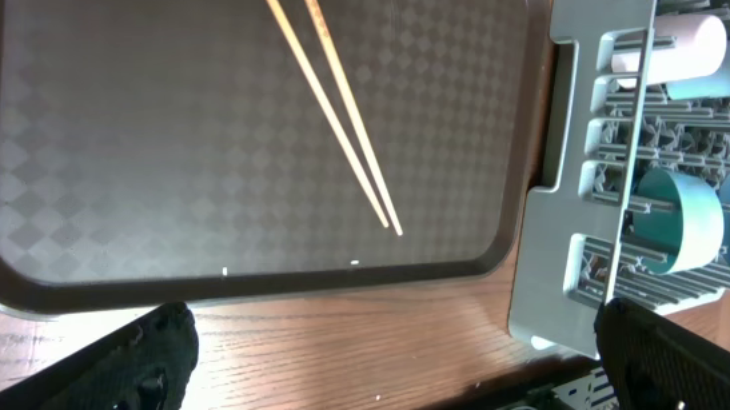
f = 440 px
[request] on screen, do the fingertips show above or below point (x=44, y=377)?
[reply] Above
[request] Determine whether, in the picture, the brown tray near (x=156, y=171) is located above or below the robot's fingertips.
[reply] Above
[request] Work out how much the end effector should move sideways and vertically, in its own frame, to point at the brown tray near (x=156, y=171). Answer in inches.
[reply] 5.7 to the left; 1.8 down
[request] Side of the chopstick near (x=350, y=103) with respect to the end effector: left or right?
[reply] left
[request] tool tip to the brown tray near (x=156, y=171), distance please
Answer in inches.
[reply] 8.9
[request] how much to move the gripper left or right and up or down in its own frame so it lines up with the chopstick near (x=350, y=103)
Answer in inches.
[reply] 1.3 to the left; 1.1 down
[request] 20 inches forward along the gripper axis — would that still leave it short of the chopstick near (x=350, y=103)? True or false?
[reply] False
